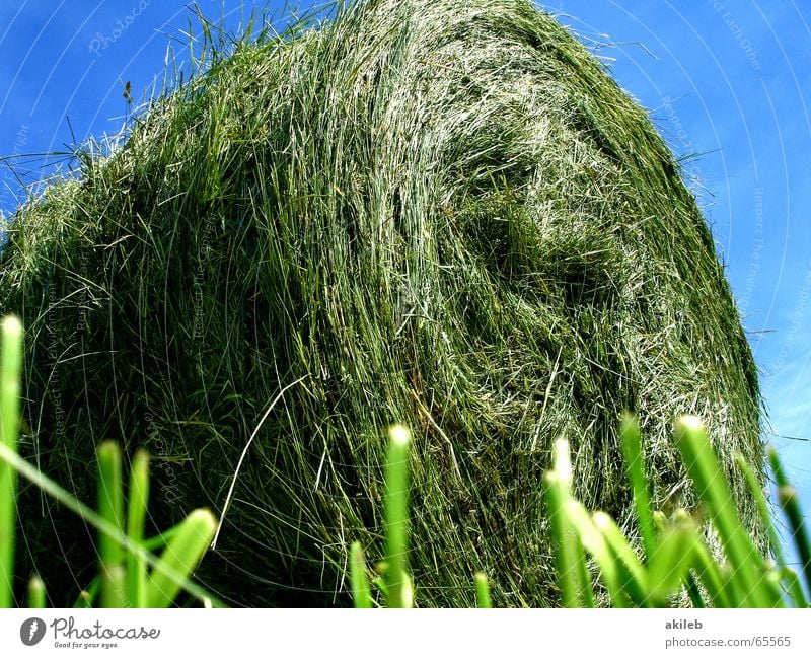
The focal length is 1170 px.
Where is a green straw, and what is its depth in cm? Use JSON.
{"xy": [397, 518], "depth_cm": 24.0}
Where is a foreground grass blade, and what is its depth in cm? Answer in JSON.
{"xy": [723, 511], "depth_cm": 24.5}
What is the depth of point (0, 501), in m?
0.22
